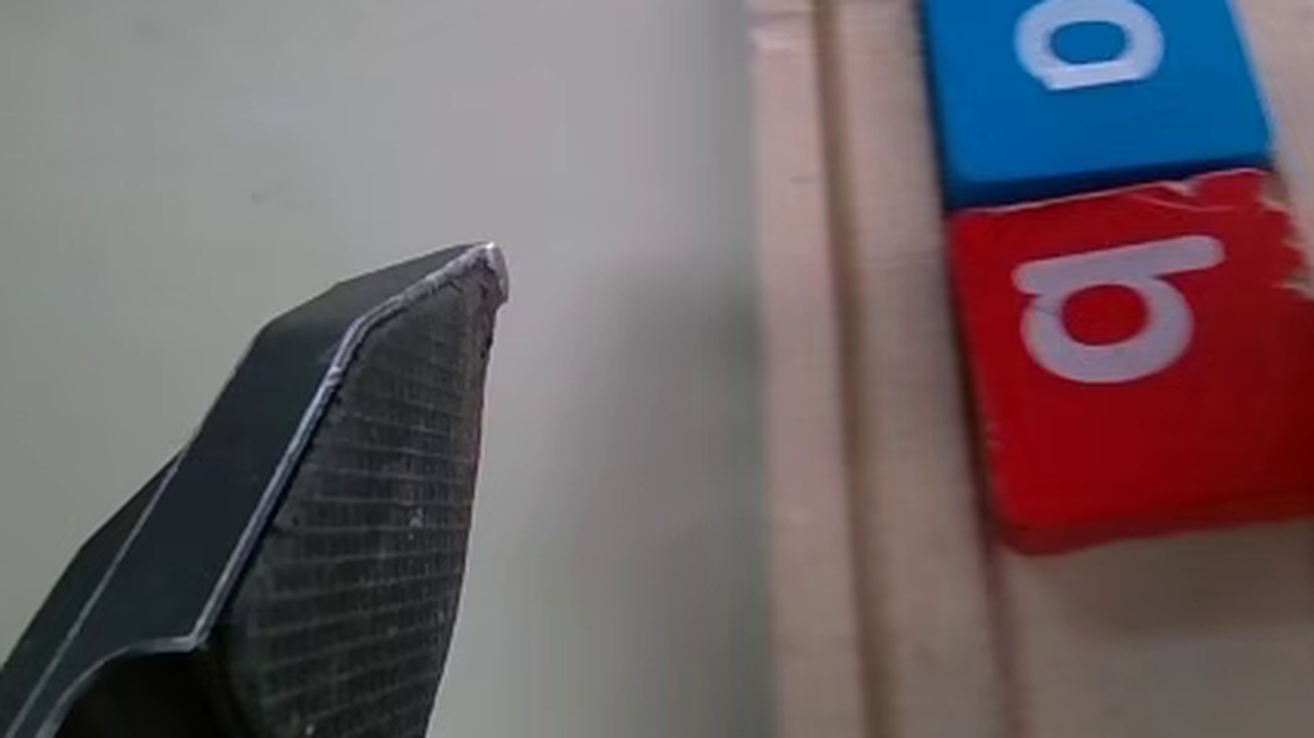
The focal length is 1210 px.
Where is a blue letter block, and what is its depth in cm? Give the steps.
Position in the image: (1085, 53)
Endpoints: (934, 79), (1241, 42)
Apparent size = √((1241 - 934)² + (79 - 42)²) = 309 px
True size ≈ 3.1 cm
Distance = focal length · true size / apparent size = 1210 · 3.1 / 309 = 12.1 cm
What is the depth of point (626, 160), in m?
0.137
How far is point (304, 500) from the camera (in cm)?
6.4
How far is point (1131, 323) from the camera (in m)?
0.107
